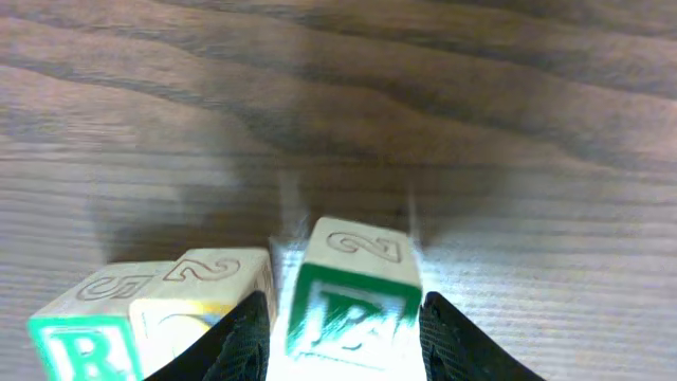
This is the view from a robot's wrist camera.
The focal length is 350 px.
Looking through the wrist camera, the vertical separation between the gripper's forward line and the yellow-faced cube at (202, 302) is 8 mm up.
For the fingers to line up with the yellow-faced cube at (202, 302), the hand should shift 35 mm left.
